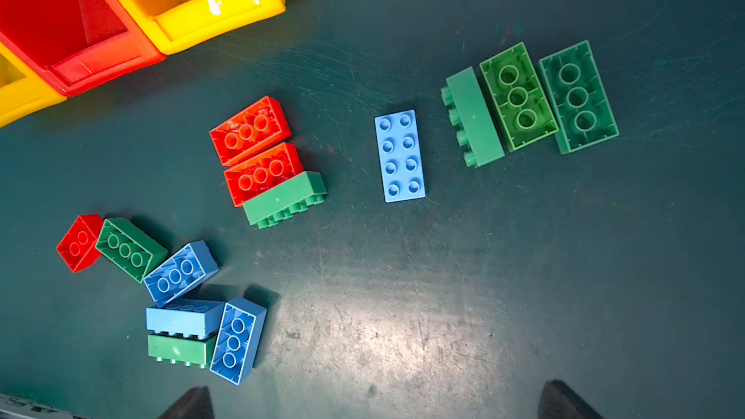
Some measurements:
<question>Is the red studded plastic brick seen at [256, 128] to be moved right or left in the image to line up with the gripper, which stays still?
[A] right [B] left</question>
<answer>[A] right</answer>
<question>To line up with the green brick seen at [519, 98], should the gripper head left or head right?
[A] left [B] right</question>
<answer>[B] right</answer>
